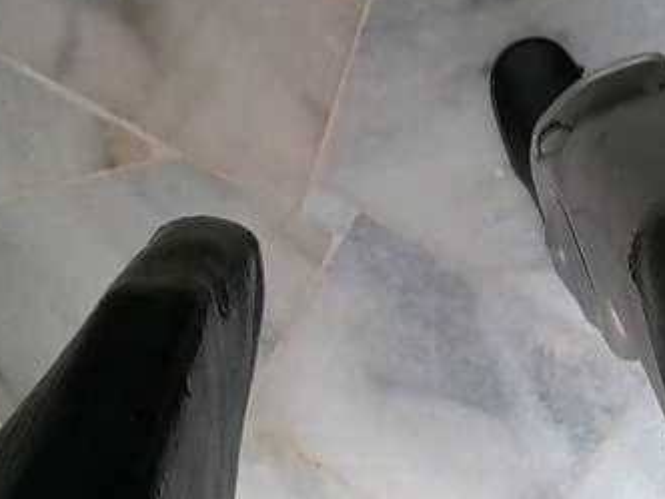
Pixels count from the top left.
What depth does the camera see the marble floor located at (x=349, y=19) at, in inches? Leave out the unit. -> 23.6
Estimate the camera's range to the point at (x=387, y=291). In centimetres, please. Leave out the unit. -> 64.7
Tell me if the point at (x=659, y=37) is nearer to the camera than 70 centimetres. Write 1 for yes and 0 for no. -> 1
